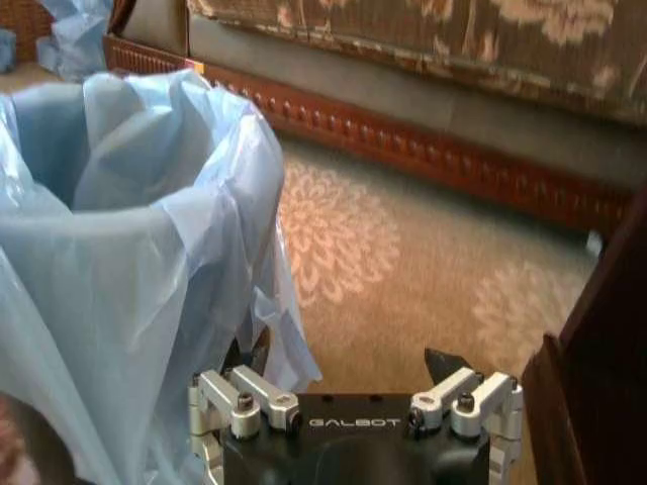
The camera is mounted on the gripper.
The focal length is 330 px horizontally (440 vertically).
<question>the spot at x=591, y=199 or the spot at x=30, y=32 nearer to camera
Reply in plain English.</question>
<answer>Closer: the spot at x=591, y=199</answer>
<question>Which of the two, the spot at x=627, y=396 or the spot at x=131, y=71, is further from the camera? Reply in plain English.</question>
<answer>The spot at x=131, y=71 is the farther one.</answer>
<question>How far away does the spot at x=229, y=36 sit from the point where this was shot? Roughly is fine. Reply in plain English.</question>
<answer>Somewhere near 80 cm.</answer>
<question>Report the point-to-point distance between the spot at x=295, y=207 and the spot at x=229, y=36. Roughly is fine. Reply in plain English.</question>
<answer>Roughly 36 cm.</answer>
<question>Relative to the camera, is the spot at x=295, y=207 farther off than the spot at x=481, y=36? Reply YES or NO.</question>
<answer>YES</answer>
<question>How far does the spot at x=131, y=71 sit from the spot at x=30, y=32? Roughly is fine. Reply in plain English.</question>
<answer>Close to 57 cm.</answer>
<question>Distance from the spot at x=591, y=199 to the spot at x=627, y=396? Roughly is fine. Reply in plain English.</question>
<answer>I get 40 cm.</answer>
